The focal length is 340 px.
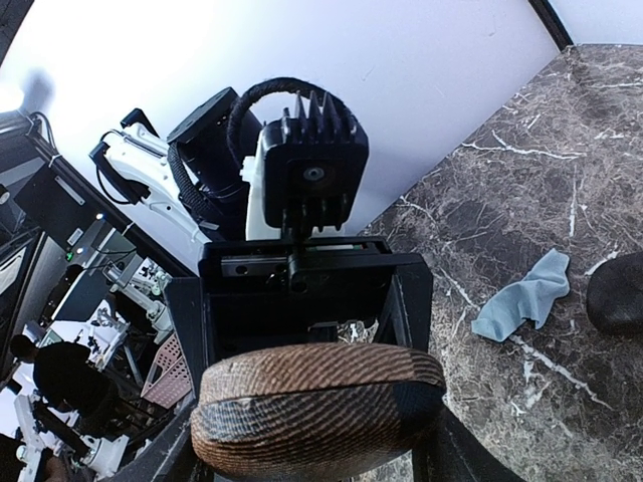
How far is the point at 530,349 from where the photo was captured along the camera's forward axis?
0.824ft

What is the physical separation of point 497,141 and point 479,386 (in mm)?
415

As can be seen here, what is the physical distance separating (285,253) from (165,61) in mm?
606

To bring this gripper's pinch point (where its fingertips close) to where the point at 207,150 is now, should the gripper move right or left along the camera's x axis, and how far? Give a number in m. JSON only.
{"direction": "left", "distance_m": 0.064}

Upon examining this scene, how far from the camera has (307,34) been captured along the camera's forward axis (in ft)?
1.858

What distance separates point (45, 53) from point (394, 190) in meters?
0.848

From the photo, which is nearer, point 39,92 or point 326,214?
point 326,214

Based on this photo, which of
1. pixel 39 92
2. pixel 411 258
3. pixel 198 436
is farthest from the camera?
pixel 39 92

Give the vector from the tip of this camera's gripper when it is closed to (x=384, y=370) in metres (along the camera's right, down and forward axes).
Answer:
(0.015, -0.025, -0.026)

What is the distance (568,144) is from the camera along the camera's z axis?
14.30 inches

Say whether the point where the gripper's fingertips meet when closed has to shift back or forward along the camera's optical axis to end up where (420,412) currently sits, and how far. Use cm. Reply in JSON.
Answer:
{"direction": "back", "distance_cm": 2.6}

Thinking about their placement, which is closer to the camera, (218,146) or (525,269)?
(218,146)

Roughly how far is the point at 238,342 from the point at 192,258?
621 mm

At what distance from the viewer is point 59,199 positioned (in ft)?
2.407

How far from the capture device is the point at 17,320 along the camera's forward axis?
348.1 cm

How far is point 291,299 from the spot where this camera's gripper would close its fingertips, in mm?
84

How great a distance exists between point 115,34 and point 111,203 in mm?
377

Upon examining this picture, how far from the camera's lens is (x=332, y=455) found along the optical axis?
61 millimetres

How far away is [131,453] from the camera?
0.728 meters

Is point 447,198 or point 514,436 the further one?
point 447,198

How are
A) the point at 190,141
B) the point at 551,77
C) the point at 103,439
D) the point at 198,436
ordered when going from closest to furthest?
the point at 198,436 < the point at 190,141 < the point at 551,77 < the point at 103,439

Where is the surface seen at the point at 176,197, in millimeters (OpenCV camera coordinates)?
(-134, -44, 321)

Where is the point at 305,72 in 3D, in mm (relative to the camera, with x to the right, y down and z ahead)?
(-12, -319, 597)

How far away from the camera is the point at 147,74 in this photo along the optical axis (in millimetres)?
583

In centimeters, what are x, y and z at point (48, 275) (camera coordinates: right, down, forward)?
(-377.0, 48.1, 392.7)

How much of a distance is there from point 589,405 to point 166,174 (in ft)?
1.409

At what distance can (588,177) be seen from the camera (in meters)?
0.306
